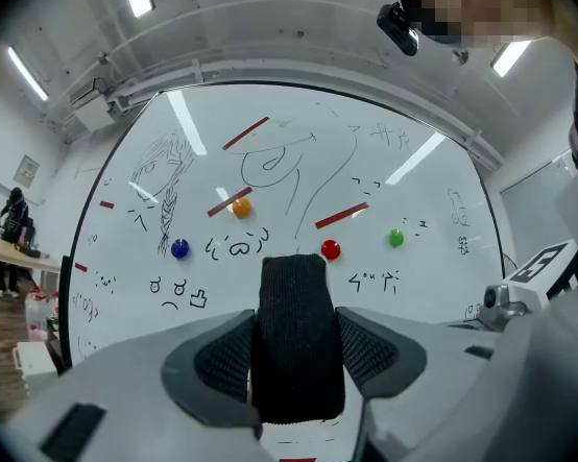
Input: Need the closer of the spot at pixel column 362, row 267 and the spot at pixel column 198, row 108 to the camera.
Output: The spot at pixel column 362, row 267
Input: How much distance separates the camera from the spot at pixel column 307, row 156? A rough figure will do.
Output: 11 inches
Input: Along the optical axis, what's the offset from the spot at pixel column 285, row 323 to the spot at pixel column 330, row 210? A rough figure will do.
Output: 6 inches
Input: How far does the camera sit from the spot at pixel column 176, row 217? A rough figure will do.
Output: 9 inches
Input: How far is the spot at pixel column 263, row 228 from me, looking through this camera? A rough figure will do.
Output: 9 inches
Input: The spot at pixel column 285, row 323 is how far from the spot at pixel column 362, row 267? A rough figure will do.
Output: 7 inches
